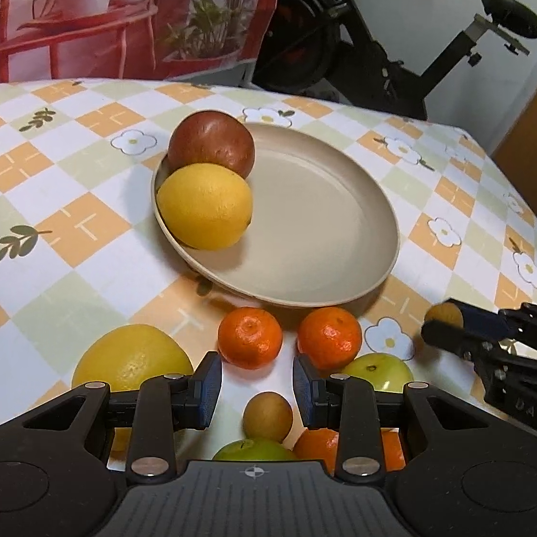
more remote of the lemon at <205, 202> and the beige plate at <319, 243>	The beige plate
the lemon at <205, 202> width across	6.0 cm
deeper of the pale green apple at <383, 371> and the small brown round fruit at <213, 137>	The small brown round fruit
